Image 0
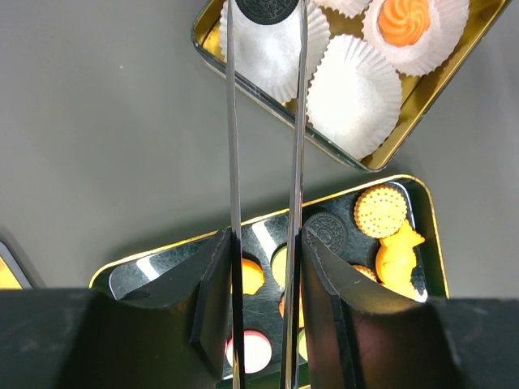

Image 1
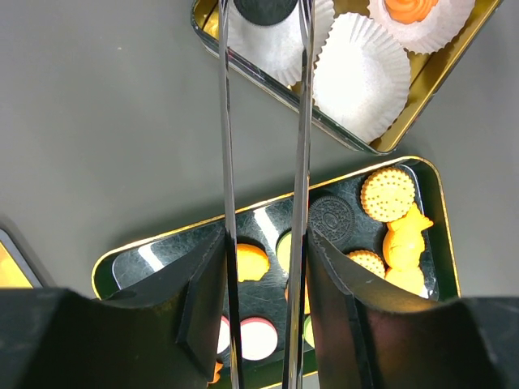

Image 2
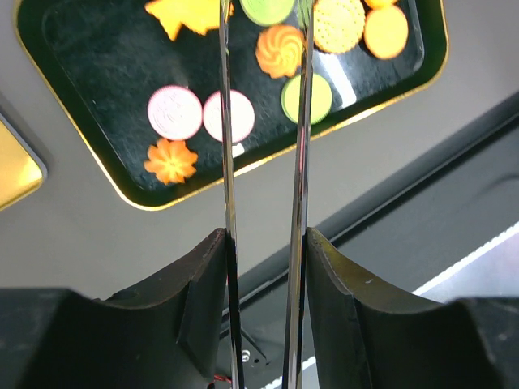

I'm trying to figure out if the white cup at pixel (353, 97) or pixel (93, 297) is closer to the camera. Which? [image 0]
Pixel (93, 297).
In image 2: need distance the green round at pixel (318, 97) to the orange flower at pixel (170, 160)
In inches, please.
That's roughly 5.6 inches.
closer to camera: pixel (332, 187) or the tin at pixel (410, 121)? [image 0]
Pretty sure it's the tin at pixel (410, 121).
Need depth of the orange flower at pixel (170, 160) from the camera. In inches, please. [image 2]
The camera is 11.0 inches from the orange flower at pixel (170, 160).
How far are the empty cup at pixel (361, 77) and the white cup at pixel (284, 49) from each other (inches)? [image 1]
Somewhere around 2.6 inches.
